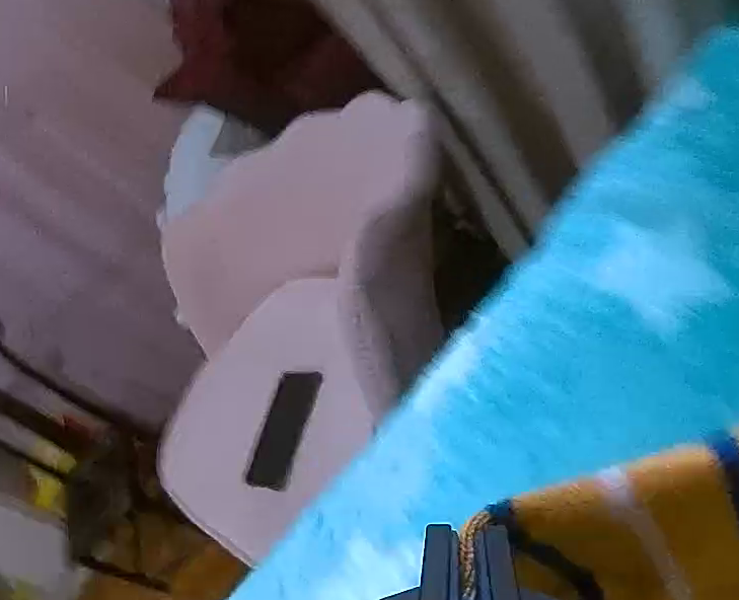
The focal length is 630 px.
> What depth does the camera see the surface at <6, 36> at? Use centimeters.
Around 122.5 cm.
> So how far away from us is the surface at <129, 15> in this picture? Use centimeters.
Close to 132.4 cm.
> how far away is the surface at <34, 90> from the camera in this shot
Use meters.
Close to 1.324 m.
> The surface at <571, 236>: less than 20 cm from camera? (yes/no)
No
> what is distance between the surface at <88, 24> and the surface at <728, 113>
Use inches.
About 58.0 in.
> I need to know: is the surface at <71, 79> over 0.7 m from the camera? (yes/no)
Yes
